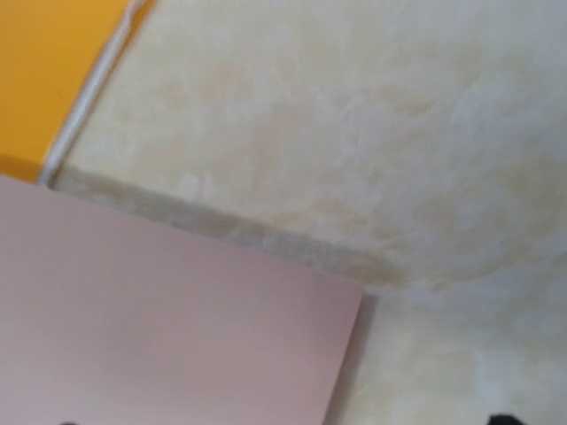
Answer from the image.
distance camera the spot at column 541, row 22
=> About 21.9cm.
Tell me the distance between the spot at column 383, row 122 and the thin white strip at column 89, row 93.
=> approx 18.2cm
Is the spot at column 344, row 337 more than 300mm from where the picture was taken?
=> no
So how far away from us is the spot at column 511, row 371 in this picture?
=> Somewhere near 17.8cm.
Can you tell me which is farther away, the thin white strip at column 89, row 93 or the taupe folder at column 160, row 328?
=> I'd go with the thin white strip.
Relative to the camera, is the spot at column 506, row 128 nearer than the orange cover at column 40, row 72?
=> yes
